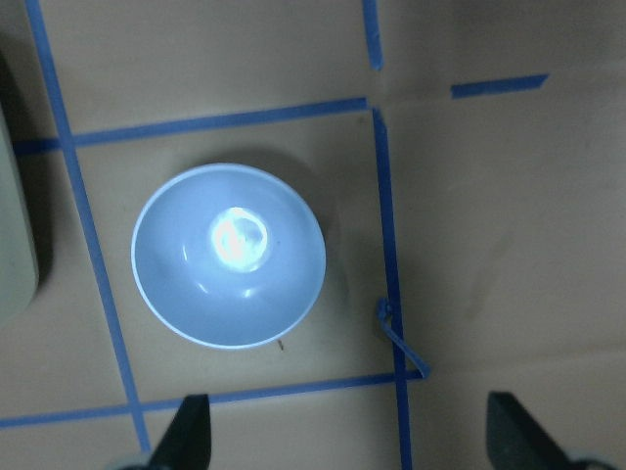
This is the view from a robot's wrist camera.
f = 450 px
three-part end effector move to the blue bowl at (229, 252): Left: 3 inches, up: 1 inch, forward: 9 inches
